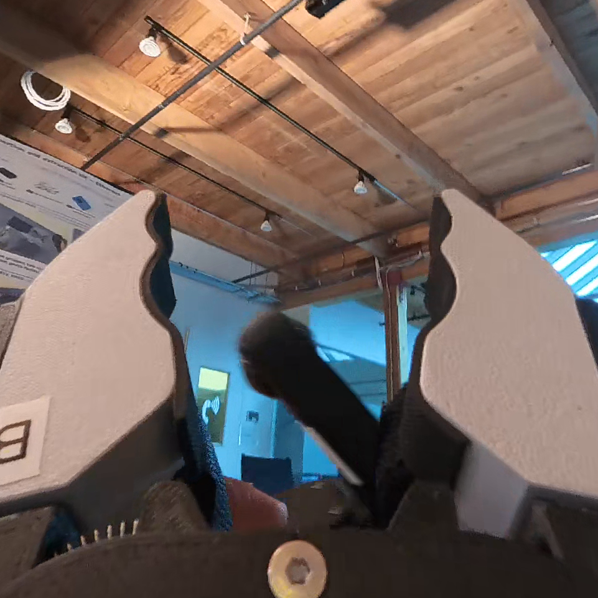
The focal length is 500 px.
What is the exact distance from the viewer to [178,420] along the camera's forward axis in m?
0.07

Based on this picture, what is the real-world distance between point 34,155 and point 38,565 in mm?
805

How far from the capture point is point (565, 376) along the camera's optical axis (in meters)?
0.08

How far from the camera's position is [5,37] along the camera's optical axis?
9.378 feet

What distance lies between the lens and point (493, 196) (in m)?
4.80

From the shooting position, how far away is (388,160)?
14.244ft

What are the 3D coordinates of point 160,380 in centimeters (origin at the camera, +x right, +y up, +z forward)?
(-2.0, -1.1, 7.7)

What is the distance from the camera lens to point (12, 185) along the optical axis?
26.53 inches

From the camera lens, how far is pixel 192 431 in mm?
84

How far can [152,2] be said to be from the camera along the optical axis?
285.7 centimetres

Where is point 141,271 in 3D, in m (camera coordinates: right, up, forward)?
(-0.030, 0.006, 0.096)

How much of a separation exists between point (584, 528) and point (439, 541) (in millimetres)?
18

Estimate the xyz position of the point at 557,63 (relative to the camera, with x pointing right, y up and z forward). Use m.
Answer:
(1.548, 1.426, 2.802)

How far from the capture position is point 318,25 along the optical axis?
2.96 m
